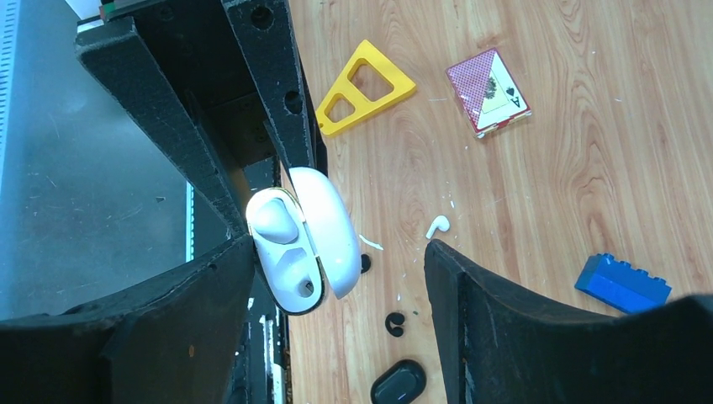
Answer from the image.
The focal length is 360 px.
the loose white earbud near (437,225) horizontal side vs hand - right
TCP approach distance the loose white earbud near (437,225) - 16.1 centimeters
